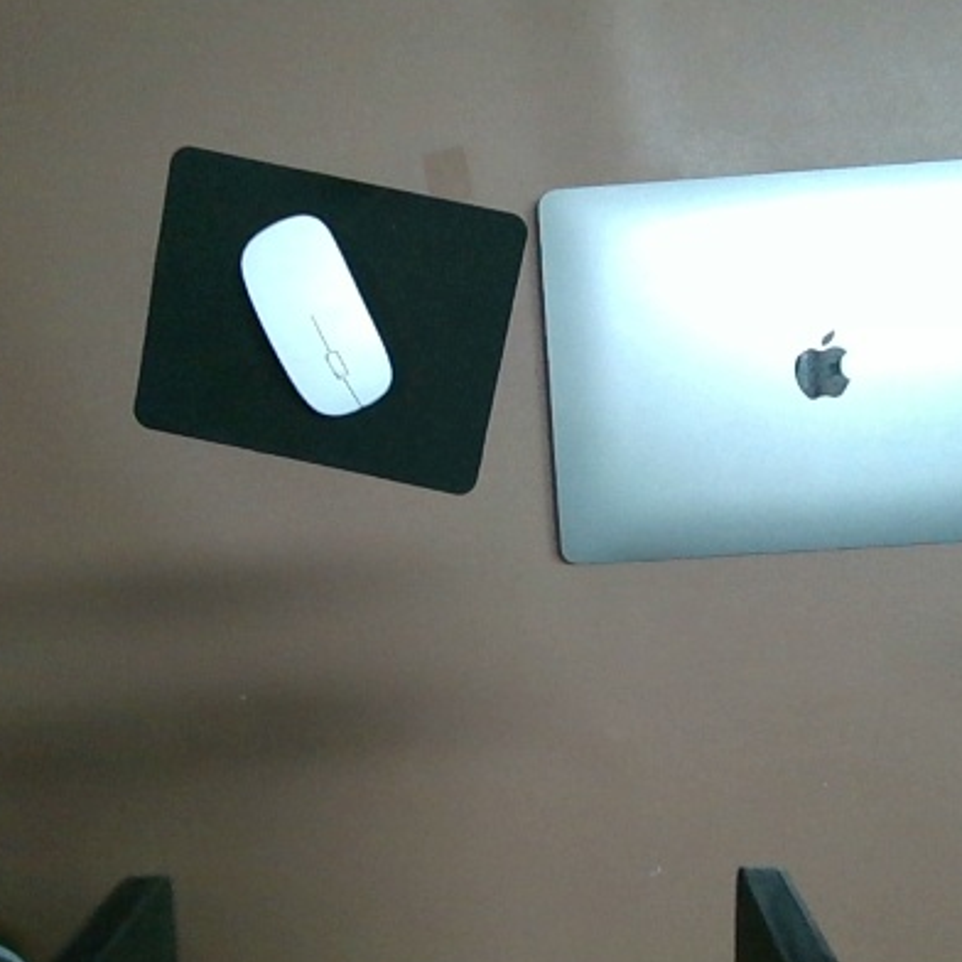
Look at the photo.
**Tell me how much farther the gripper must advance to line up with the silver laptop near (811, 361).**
~37.7 centimeters.

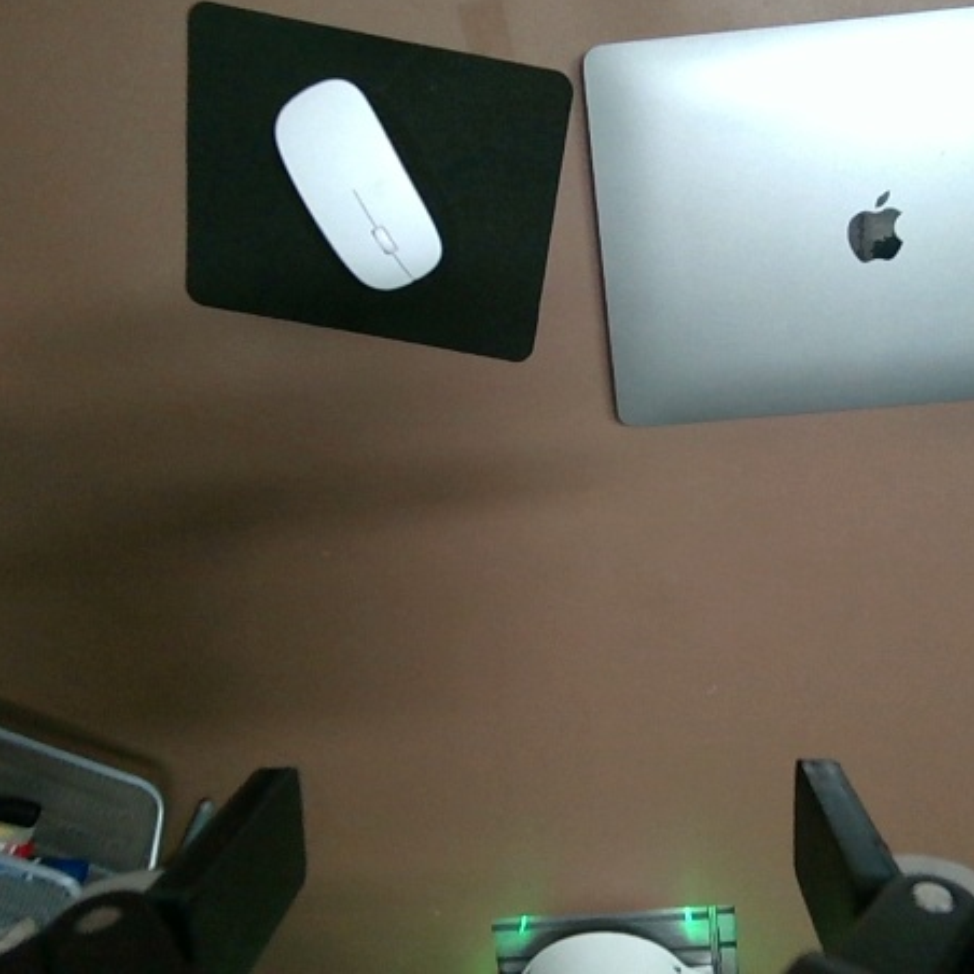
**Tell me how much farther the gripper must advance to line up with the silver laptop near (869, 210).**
~30.9 centimeters.

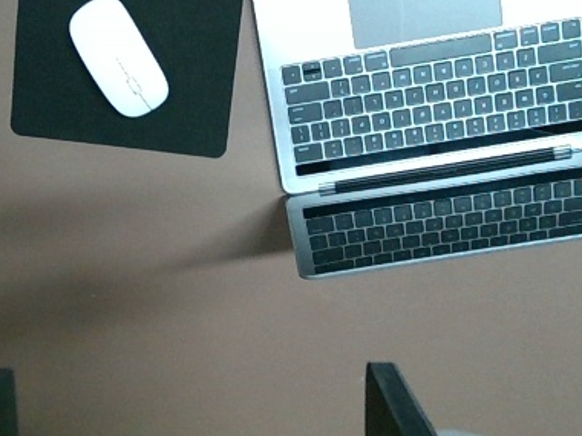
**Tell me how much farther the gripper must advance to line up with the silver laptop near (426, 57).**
~38.0 centimeters.

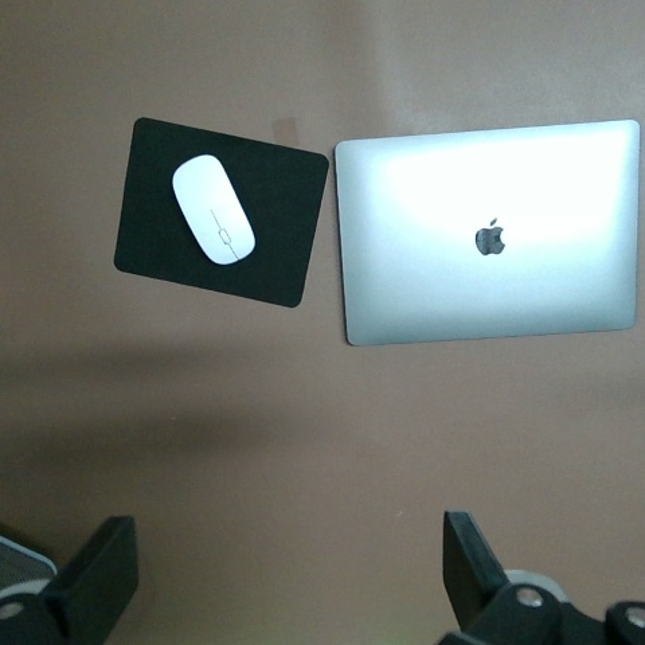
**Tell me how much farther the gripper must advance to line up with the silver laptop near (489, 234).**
~37.8 centimeters.

